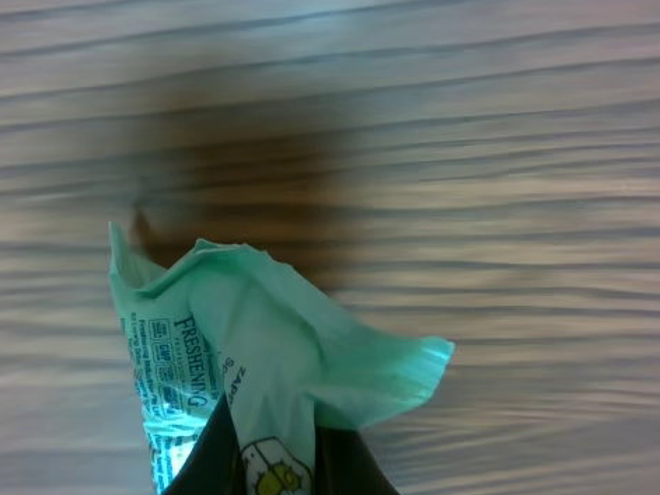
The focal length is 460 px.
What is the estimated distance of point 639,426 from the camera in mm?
148

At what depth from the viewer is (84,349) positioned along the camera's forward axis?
0.383ft

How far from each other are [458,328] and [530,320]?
0.066ft

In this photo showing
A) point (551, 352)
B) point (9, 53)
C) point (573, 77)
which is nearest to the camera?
point (9, 53)

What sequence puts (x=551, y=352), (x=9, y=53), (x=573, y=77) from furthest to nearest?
(x=551, y=352) > (x=573, y=77) > (x=9, y=53)

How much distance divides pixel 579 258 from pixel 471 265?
0.097 ft

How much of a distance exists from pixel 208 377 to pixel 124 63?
7.3 cm

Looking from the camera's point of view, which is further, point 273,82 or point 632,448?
point 632,448

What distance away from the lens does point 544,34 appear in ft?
0.366

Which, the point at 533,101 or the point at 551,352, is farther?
the point at 551,352

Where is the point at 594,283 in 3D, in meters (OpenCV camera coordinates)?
(0.072, 0.010, 0.132)

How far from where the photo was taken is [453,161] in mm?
117

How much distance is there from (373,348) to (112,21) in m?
0.091

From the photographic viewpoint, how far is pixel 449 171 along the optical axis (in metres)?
0.117

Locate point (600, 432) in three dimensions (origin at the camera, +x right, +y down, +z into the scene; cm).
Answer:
(8.2, 5.6, 14.7)

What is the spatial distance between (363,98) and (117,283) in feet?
0.235

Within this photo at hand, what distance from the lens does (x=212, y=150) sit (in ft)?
0.353

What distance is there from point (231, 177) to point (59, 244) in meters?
0.047

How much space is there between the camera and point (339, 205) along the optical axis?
0.380 feet

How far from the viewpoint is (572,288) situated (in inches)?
5.18

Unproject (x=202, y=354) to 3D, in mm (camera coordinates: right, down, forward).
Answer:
(-27, 23, 94)

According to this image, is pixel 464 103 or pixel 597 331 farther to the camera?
pixel 597 331

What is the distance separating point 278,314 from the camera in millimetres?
90
